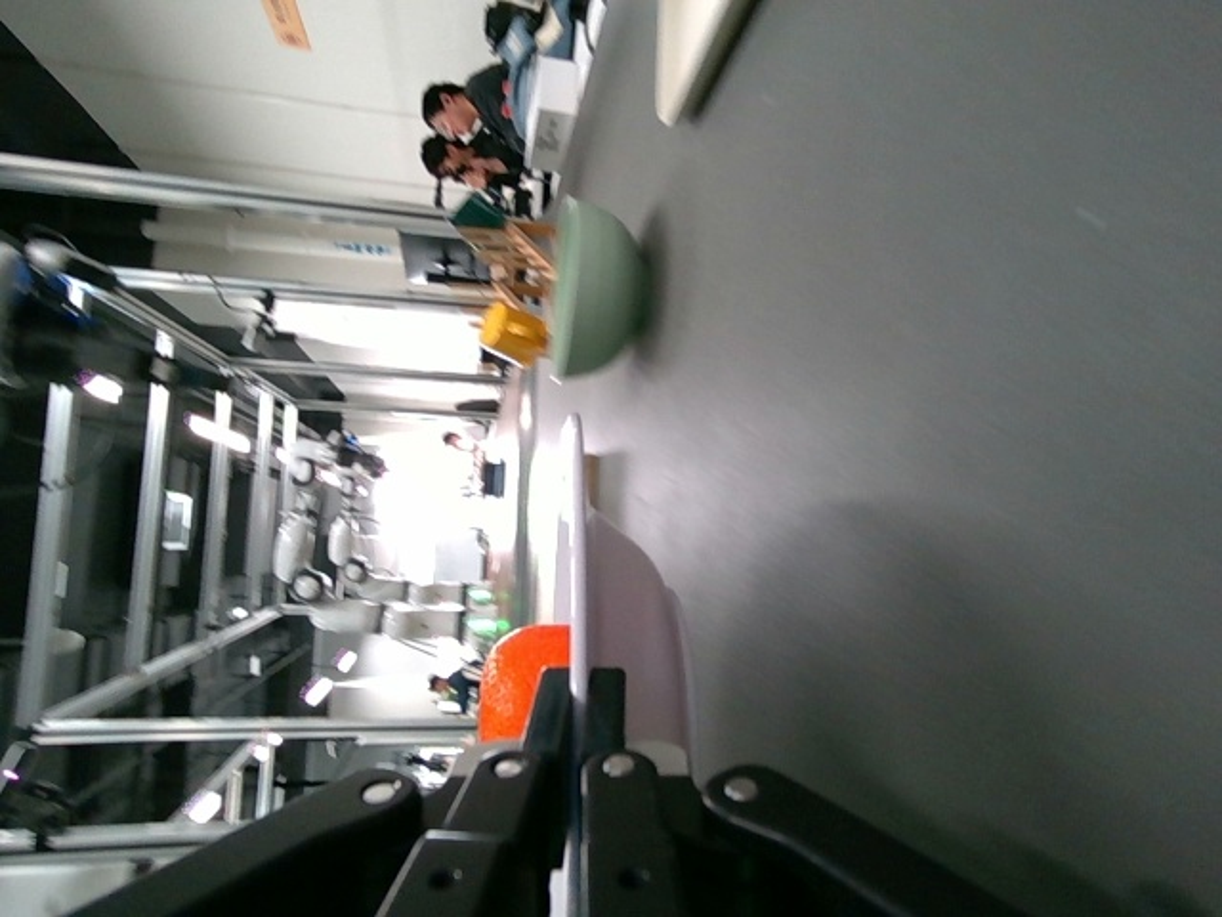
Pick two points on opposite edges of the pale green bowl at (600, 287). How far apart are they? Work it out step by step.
Real span: about 10.9 cm
Edge pixels: (595, 369), (604, 211)
Span in pixels = sqrt((604 - 595)^2 + (369 - 211)^2) = 158 px
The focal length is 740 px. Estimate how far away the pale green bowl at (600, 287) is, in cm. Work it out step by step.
Depth = focal length * real span / span in pixels = 740 * 10.9 / 158 = 51.1 cm
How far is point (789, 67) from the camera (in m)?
0.289
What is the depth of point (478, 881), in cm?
8.5
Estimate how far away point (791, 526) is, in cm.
26.2
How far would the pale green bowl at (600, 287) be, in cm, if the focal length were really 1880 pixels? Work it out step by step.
Depth = focal length * real span / span in pixels = 1880 * 10.9 / 158 = 129.7 cm
